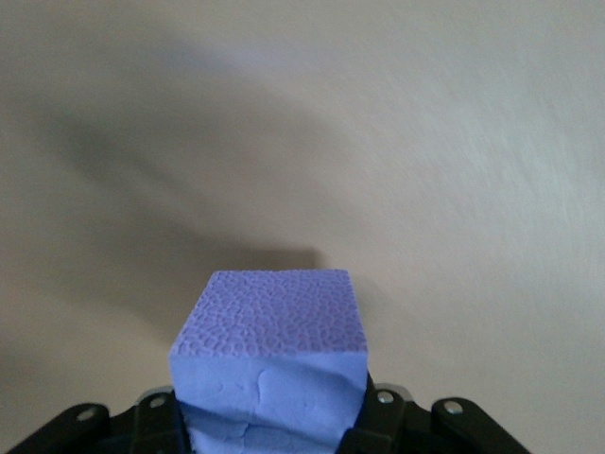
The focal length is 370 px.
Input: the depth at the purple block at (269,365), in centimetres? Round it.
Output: 10 cm.
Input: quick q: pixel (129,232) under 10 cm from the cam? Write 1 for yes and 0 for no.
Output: 0
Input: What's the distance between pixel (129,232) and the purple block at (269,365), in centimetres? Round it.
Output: 12 cm.
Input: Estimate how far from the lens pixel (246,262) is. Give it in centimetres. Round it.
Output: 19 cm.
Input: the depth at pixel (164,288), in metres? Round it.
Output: 0.19 m.
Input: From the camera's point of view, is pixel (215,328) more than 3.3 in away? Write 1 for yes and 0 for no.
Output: 1
